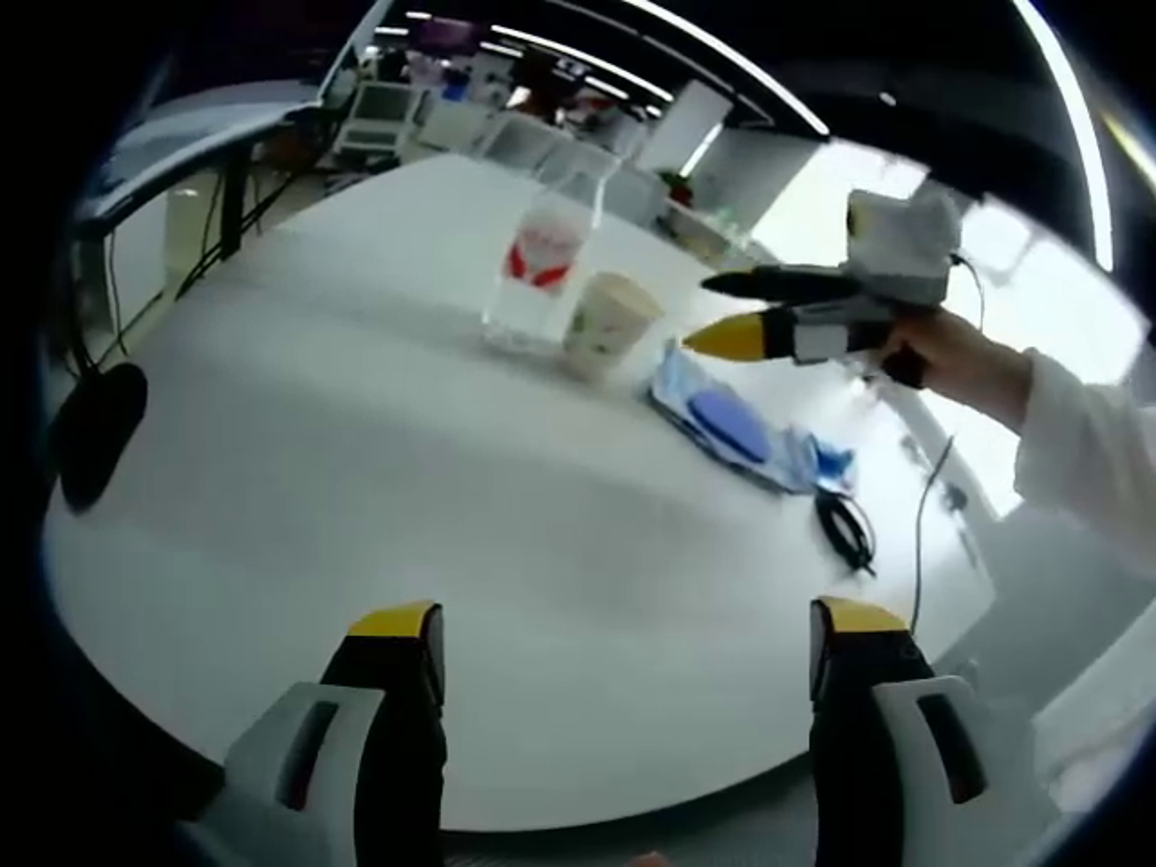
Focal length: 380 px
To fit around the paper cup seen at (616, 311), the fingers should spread 0.057 m.
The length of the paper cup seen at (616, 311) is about 0.097 m.
